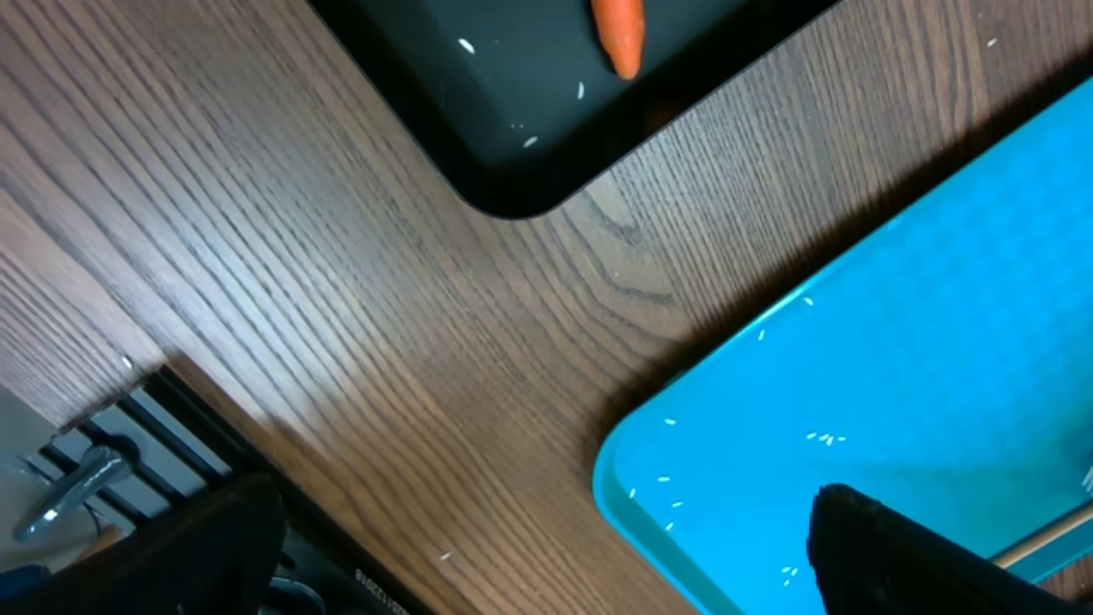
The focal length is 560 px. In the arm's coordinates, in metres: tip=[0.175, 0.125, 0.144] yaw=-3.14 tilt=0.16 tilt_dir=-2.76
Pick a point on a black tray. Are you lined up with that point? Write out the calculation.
Black tray: pixel (475, 101)
Where the gripper would land: (493, 248)
Gap right in the image ≈ -0.006 m
Gap up in the image ≈ 0.059 m
Image right, in the arm's axes = (cos(yaw), sin(yaw)) = (cos(-3.14), sin(-3.14)) = (-1.000, -0.002)
Image up, in the arm's axes = (-sin(yaw), cos(yaw)) = (0.002, -1.000)
Move = gap right × image right + gap up × image up = -0.006 × (-1.000, -0.002) + 0.059 × (0.002, -1.000) = (0.006, -0.059) m
New position = tip + move = (0.175, 0.125) + (0.006, -0.059) = (0.181, 0.066) m
Length of the move = √(0.006² + (-0.059)²) = 0.059 m
Lined up (within 0.02 m)? 0.059 ≥ 0.02, so no
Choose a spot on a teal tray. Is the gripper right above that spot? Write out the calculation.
Teal tray: pixel (919, 357)
Where the gripper would land: (493, 248)
Gap right in the image ≈ 0.220 m
Gap up in the image ≈ -0.065 m
Image right, in the arm's axes = (cos(yaw), sin(yaw)) = (cos(-3.14), sin(-3.14)) = (-1.000, -0.002)
Image up, in the arm's axes = (-sin(yaw), cos(yaw)) = (0.002, -1.000)
Move = gap right × image right + gap up × image up = 0.220 × (-1.000, -0.002) + (-0.065) × (0.002, -1.000) = (-0.220, 0.065) m
New position = tip + move = (0.175, 0.125) + (-0.220, 0.065) = (-0.045, 0.190) m
Length of the move = √((-0.220)² + 0.065²) = 0.229 m
Lined up (within 0.02 m)? 0.229 ≥ 0.02, so no
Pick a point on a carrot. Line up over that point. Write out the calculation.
Carrot: pixel (612, 26)
Where the gripper would land: (493, 248)
Gap right in the image ≈ 0.042 m
Gap up in the image ≈ 0.084 m
Image right, in the arm's axes = (cos(yaw), sin(yaw)) = (cos(-3.14), sin(-3.14)) = (-1.000, -0.002)
Image up, in the arm's axes = (-sin(yaw), cos(yaw)) = (0.002, -1.000)
Move = gap right × image right + gap up × image up = 0.042 × (-1.000, -0.002) + 0.084 × (0.002, -1.000) = (-0.042, -0.084) m
New position = tip + move = (0.175, 0.125) + (-0.042, -0.084) = (0.133, 0.041) m
Length of the move = √((-0.042)² + (-0.084)²) = 0.094 m
Lined up before the move (within 0.02 m)? 0.094 ≥ 0.02, so no
